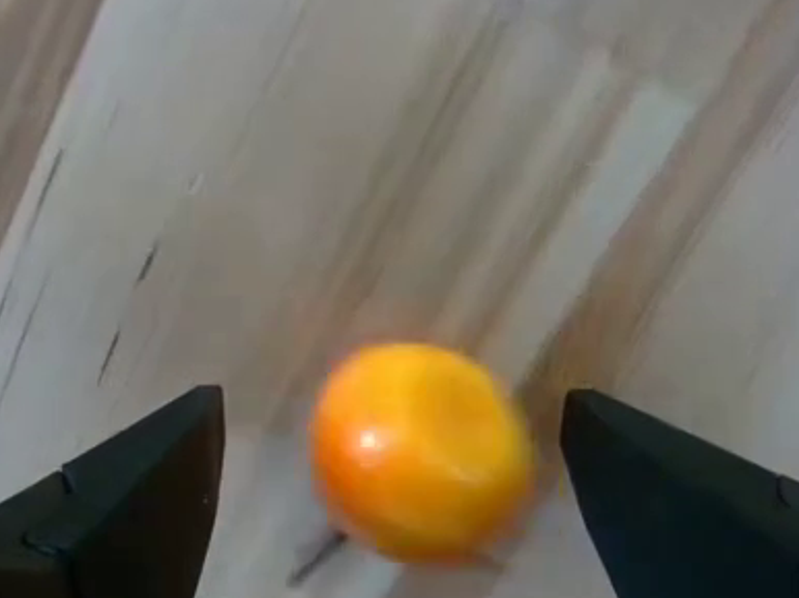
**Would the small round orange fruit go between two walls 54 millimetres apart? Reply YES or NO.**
YES

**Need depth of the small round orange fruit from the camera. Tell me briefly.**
The small round orange fruit sits about 93 millimetres away.

